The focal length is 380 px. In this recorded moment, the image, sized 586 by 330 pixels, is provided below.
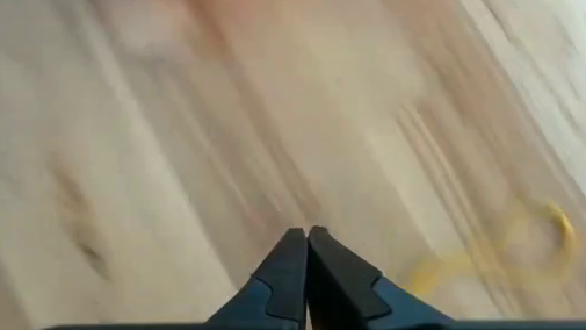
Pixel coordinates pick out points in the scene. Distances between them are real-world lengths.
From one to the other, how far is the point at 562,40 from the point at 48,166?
0.858 feet

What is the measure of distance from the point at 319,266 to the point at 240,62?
0.440ft

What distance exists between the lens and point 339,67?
7.49 inches

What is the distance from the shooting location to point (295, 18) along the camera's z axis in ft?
0.637

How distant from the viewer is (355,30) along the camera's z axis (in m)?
0.194

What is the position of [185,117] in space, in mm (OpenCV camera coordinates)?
(-53, -23, 183)

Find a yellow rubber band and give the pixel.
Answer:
(508, 255)

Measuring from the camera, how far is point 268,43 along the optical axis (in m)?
0.191

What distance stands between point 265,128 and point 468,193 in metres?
0.101

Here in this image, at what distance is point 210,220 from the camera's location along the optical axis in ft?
0.576

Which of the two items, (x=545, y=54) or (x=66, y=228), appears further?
(x=545, y=54)

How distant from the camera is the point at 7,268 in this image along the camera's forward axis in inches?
6.61

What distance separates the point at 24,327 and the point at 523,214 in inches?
9.39

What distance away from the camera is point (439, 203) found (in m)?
0.181

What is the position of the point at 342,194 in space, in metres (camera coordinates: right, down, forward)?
(0.023, 0.014, 0.180)

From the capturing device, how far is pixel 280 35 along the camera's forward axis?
7.57 inches
